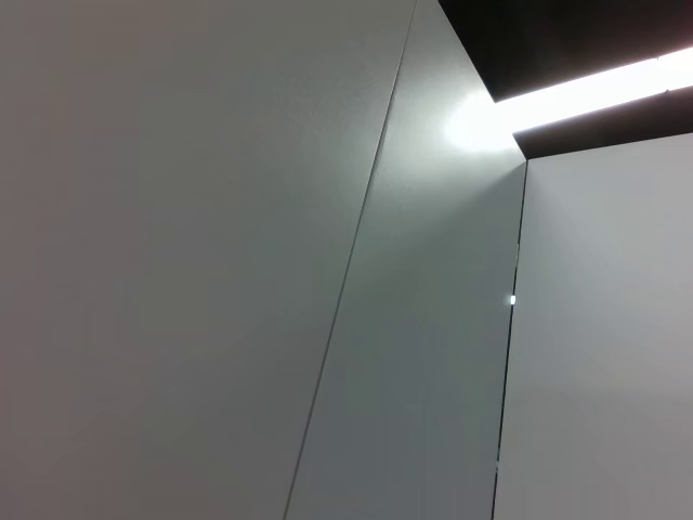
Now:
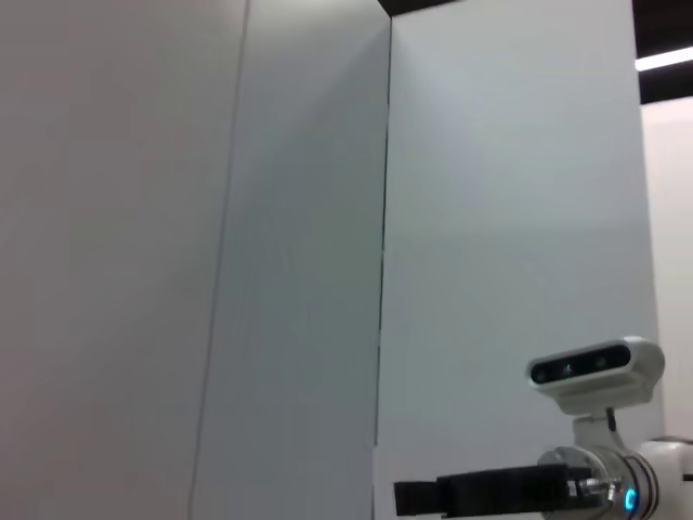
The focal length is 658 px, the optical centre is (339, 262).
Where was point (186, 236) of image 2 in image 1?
[292, 313]
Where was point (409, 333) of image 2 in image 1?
[528, 500]
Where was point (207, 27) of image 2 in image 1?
[347, 109]
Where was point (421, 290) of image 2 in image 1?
[546, 449]
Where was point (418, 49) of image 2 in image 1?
[553, 189]
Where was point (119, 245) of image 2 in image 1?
[218, 299]
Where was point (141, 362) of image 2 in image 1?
[216, 447]
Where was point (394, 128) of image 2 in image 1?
[521, 265]
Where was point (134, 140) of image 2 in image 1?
[256, 193]
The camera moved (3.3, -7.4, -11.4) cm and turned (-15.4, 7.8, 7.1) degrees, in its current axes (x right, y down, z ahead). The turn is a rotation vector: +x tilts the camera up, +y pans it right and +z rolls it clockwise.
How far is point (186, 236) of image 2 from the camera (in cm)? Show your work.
Same point in image 1: (292, 313)
Lens distortion: small
Without the rotation = (292, 313) rotated by (15.4, -7.8, -7.1) degrees = (195, 145)
Disparity in y = 145 - 236 = -91 px
Pixels from centre = 145 - 262 = -117 px
Depth = (focal length · move down - pixels from centre · move ahead) / disparity = (658 · (-7.4) - (-117) · (-11.4)) / (-91) = (-4869.2 - 1333.8) / (-91) = -6203 / (-91) = 68.2 cm
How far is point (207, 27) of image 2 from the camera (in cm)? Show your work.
Same point in image 1: (347, 109)
Lens distortion: small
Without the rotation = (347, 109) rotated by (15.4, -7.8, -7.1) degrees = (219, -92)
Disparity in y = -92 - 27 = -119 px
Pixels from centre = -92 - 262 = -354 px
Depth = (focal length · move down - pixels from centre · move ahead) / disparity = (658 · (-7.4) - (-354) · (-11.4)) / (-119) = (-4869.2 - 4035.6) / (-119) = -8904.8 / (-119) = 74.8 cm
